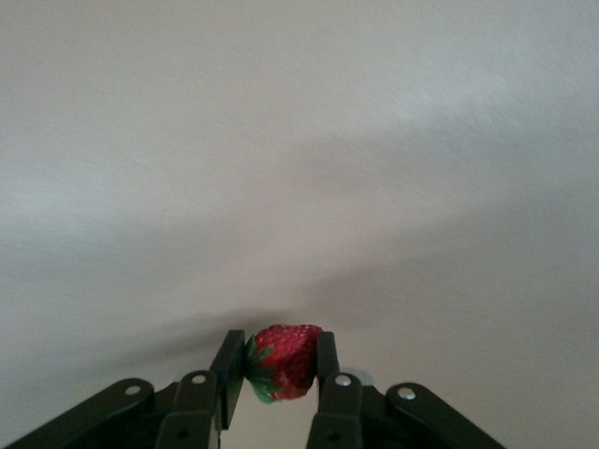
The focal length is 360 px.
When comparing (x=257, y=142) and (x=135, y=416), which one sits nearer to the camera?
(x=135, y=416)

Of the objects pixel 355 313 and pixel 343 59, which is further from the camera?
pixel 355 313

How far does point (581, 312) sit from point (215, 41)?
0.26 m

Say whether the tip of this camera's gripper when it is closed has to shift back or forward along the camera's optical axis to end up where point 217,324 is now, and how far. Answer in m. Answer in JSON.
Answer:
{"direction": "forward", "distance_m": 0.042}

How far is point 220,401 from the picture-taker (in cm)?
12.1

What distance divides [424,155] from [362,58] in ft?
0.20

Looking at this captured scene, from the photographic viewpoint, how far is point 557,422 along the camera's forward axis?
0.23 m

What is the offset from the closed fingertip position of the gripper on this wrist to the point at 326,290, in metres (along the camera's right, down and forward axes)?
(0.024, -0.027, 0.043)

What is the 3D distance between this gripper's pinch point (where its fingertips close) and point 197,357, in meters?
0.07

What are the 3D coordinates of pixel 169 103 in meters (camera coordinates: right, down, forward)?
(-0.069, -0.065, 0.188)

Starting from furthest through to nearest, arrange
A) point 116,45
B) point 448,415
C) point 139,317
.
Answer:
point 139,317, point 116,45, point 448,415

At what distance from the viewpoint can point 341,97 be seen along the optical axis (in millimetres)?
192

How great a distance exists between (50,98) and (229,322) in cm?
15.0

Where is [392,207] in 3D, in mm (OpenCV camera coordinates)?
(50, -12, 203)

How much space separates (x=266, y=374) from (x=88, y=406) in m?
0.06

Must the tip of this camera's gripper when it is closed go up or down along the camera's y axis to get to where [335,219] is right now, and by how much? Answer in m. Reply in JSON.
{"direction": "up", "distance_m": 0.067}

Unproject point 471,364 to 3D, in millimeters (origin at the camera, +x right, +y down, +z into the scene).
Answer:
(103, 83, 219)

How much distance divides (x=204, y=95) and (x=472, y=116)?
0.14 metres

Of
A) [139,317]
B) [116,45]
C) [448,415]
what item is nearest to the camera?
[448,415]

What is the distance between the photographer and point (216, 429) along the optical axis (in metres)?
0.10

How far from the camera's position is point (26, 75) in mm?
182

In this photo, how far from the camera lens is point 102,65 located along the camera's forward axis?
183 mm

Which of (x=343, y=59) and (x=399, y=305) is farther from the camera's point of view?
(x=399, y=305)

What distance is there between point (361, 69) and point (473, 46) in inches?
2.42

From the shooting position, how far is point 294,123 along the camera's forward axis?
0.633 feet

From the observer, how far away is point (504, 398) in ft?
0.74

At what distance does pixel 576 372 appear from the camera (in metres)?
0.22
